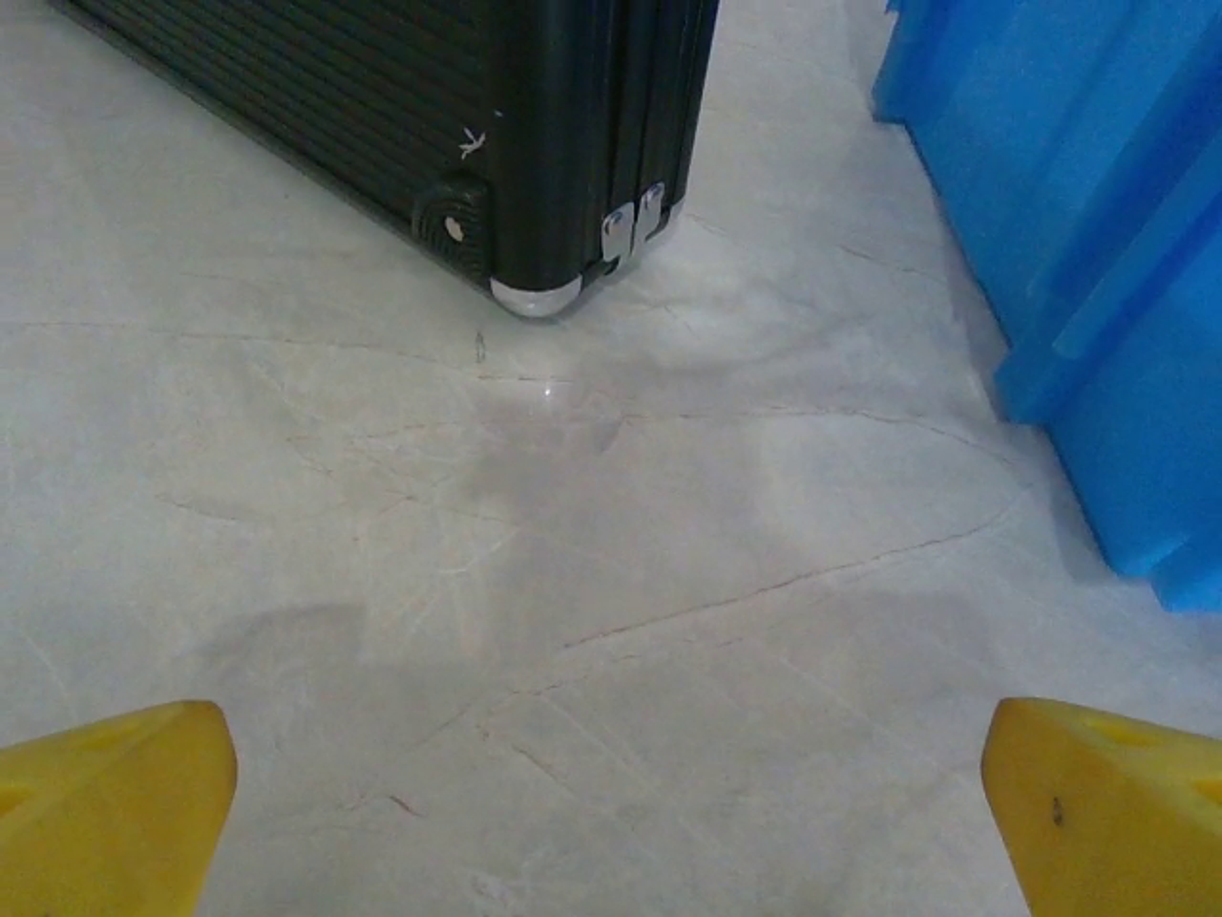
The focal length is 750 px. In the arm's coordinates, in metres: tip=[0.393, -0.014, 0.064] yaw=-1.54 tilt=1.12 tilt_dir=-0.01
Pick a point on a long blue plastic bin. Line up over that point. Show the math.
Long blue plastic bin: pixel (1062, 119)
Going straight down, the gripper lands at: (582, 828)
Offset right in the image ≈ 0.108 m
Offset up in the image ≈ 0.143 m
Image right, in the arm's axes = (cos(yaw), sin(yaw)) = (cos(-1.54), sin(-1.54)) = (0.031, -1.000)
Image up, in the arm's axes = (-sin(yaw), cos(yaw)) = (1.000, 0.031)
Move = offset right × image right + offset up × image up = 0.108 × (0.031, -1.000) + 0.143 × (1.000, 0.031) = (0.146, -0.104) m
Goal = tip + move = (0.393, -0.014) + (0.146, -0.104) = (0.539, -0.118) m
Distance to move = √(0.146² + (-0.104)²) = 0.179 m
Lined up before moving (within 0.02 m)? 0.179 ≥ 0.02, so no
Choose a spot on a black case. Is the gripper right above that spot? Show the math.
Black case: pixel (520, 132)
Going straight down, the gripper lands at: (582, 828)
Offset right in the image ≈ -0.018 m
Offset up in the image ≈ 0.107 m
Image right, in the arm's axes = (cos(yaw), sin(yaw)) = (cos(-1.54), sin(-1.54)) = (0.031, -1.000)
Image up, in the arm's axes = (-sin(yaw), cos(yaw)) = (1.000, 0.031)
Move = offset right × image right + offset up × image up = -0.018 × (0.031, -1.000) + 0.107 × (1.000, 0.031) = (0.106, 0.021) m
Goal = tip + move = (0.393, -0.014) + (0.106, 0.021) = (0.499, 0.007) m
Distance to move = √(0.106² + 0.021²) = 0.108 m
Lined up (within 0.02 m)? 0.108 ≥ 0.02, so no
